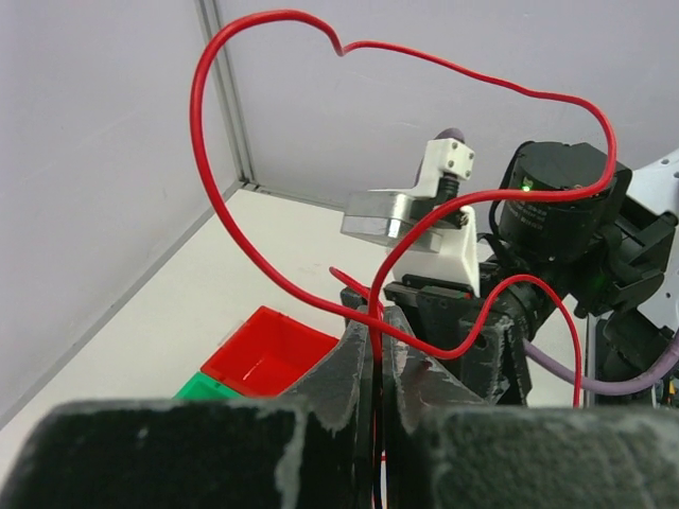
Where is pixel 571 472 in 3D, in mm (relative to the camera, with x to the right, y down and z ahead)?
(15, 14, 29)

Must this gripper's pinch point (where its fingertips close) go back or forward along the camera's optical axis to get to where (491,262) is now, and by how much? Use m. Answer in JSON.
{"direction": "forward", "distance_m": 0.143}

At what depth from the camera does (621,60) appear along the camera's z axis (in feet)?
2.01

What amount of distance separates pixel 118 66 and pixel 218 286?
1.176 feet

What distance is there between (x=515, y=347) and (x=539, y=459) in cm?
19.1

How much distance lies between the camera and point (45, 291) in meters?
0.67

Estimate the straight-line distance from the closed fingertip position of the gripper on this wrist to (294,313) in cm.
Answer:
59.4

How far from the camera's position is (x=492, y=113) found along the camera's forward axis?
2.425ft

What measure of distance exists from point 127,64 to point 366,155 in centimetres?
41.7

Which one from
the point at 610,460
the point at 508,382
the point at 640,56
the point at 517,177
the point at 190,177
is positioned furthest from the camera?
the point at 190,177

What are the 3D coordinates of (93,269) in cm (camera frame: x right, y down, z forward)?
(-36.9, 2.3, 73.3)

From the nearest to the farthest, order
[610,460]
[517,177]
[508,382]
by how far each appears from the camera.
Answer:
[610,460] < [508,382] < [517,177]

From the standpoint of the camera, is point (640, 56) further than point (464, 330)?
Yes

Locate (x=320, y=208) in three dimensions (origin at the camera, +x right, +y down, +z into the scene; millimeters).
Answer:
(-33, -92, 921)

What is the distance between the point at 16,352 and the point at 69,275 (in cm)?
11.8

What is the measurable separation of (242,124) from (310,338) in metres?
0.54

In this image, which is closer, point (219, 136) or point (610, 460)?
point (610, 460)

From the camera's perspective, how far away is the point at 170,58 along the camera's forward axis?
2.546 feet

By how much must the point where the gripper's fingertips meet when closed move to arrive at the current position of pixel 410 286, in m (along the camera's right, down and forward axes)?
(0.028, 0.000, 0.116)

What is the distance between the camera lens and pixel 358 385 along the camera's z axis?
84 mm

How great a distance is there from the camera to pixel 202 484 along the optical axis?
0.101ft

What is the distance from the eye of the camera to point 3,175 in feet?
1.92

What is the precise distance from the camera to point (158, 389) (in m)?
0.65

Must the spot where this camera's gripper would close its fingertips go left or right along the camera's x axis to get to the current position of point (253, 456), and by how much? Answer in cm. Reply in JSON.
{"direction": "left", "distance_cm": 1.9}

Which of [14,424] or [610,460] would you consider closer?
[610,460]

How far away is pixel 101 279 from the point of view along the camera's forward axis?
2.465ft

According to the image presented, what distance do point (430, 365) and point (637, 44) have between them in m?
0.71
